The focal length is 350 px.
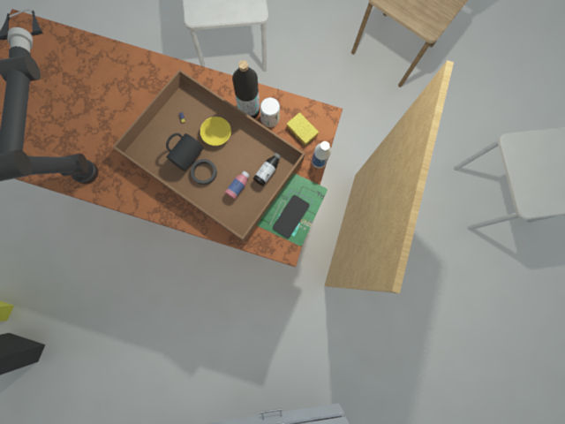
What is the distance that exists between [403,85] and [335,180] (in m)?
0.805

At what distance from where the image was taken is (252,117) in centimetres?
134.1

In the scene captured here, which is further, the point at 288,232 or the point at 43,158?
the point at 288,232

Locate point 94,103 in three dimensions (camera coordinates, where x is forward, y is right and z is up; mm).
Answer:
(1409, -762, 437)

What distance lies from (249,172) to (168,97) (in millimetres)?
453

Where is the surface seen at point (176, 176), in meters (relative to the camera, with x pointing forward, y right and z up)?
(1.359, -0.415, 0.139)

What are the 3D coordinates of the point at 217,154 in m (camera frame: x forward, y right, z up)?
(1.383, -0.257, 0.229)

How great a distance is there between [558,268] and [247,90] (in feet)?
6.954

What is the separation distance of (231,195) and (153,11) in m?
1.765

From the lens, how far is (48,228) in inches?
79.68

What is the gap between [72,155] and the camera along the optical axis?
1.232 meters

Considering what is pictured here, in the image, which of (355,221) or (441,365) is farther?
(441,365)

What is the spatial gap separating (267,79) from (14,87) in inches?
60.39

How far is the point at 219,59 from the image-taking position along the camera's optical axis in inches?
89.59

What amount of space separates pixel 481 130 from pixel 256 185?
169.4 centimetres

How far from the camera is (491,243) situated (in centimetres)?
210.1

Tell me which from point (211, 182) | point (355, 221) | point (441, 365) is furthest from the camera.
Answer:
point (441, 365)

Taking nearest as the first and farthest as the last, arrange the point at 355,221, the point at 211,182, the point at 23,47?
the point at 23,47, the point at 211,182, the point at 355,221

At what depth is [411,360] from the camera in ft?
6.407

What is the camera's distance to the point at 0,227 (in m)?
2.015

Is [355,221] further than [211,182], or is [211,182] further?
[355,221]

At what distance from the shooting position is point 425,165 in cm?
96.9

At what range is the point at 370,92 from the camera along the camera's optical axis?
2269mm
